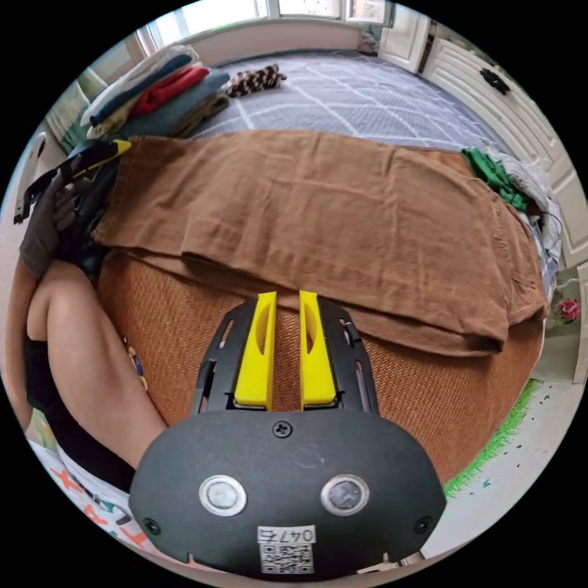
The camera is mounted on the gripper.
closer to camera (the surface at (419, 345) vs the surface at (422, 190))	the surface at (419, 345)
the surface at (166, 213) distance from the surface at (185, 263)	11.2 centimetres
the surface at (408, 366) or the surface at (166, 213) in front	the surface at (408, 366)
